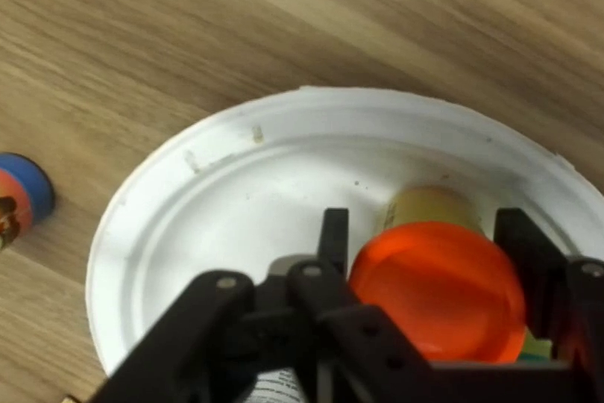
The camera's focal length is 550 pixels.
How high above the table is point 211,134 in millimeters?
22 millimetres
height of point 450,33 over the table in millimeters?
0 millimetres
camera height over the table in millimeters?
181 millimetres
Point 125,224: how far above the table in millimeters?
22 millimetres
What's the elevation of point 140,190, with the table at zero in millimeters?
22 millimetres
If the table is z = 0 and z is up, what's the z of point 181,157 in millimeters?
22 millimetres
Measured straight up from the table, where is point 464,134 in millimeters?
20 millimetres
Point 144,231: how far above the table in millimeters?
19 millimetres
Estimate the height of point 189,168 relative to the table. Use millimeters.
21 millimetres
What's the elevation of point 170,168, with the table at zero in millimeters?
22 millimetres
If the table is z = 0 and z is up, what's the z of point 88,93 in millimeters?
0 millimetres
